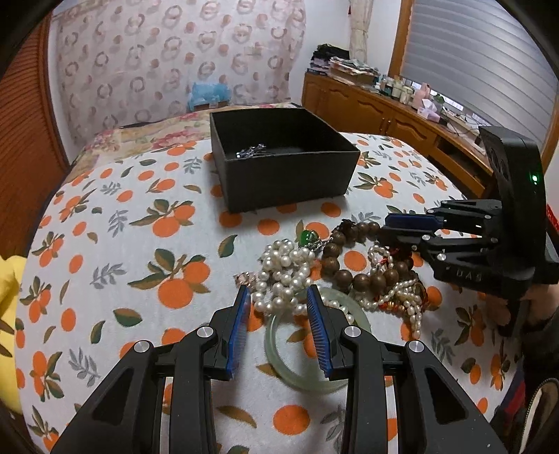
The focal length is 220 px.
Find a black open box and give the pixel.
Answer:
(290, 182)

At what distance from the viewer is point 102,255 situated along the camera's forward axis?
14.5cm

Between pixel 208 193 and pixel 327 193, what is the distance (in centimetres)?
12.2

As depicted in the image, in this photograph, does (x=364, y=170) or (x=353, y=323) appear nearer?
(x=353, y=323)

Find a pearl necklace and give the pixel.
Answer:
(283, 265)

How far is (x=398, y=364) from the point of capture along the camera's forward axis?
2.42 inches

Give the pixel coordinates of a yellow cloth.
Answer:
[7,314]

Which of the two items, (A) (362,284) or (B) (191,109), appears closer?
(A) (362,284)

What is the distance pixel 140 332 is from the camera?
4.49 inches

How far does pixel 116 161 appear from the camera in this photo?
0.233 meters

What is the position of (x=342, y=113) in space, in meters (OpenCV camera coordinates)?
(0.541, -1.054, 1.552)

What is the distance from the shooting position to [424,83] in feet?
3.189

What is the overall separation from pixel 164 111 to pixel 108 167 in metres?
1.832

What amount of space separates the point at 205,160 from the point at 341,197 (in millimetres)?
170

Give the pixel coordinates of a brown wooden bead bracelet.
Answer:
(339, 265)

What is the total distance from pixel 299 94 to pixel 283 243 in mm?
2342

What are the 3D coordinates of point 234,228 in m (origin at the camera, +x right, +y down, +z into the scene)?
(-0.038, -0.008, 0.181)

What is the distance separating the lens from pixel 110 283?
13.1cm

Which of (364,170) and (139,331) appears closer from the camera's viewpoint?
(139,331)

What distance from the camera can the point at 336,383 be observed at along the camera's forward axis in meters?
0.109

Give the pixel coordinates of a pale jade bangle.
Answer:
[280, 353]

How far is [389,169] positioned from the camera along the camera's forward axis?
289mm

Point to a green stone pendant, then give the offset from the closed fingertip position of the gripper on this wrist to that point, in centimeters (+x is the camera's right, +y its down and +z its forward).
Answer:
[307,238], offset (2.3, -3.5, 4.2)
